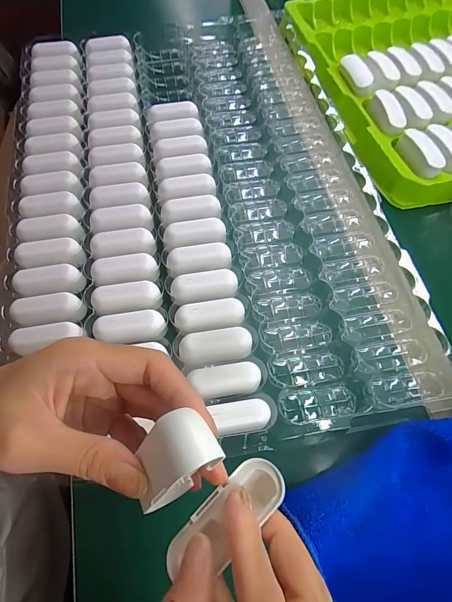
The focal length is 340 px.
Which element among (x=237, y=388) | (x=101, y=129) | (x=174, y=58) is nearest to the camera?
(x=237, y=388)

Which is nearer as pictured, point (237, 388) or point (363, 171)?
point (237, 388)

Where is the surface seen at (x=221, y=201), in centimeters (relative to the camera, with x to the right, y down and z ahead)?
(-0.7, -10.4, 36.6)

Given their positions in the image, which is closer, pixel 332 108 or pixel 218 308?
pixel 218 308

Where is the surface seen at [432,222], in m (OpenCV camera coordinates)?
(0.257, -0.096, 0.451)

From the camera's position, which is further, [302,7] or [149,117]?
[302,7]

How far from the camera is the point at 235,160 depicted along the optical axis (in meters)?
0.423

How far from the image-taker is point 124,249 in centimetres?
32.6

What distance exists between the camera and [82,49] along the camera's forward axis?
475 mm

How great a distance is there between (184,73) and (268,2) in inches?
11.34

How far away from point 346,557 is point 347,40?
0.651 metres

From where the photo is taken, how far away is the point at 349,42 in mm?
544

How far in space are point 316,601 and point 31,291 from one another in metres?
0.305

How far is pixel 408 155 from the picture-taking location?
0.411 m

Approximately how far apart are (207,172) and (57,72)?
0.887ft

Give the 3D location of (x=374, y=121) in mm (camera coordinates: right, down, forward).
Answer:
(177, -215, 436)

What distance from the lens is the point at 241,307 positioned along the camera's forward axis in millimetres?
306

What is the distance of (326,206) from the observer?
0.390 metres

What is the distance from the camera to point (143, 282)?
1.015 ft

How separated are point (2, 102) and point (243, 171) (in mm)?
1301

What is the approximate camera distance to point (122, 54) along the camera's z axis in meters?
0.472

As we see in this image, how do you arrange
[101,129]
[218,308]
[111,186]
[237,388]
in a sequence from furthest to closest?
[101,129], [111,186], [218,308], [237,388]

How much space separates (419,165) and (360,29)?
11.28 inches
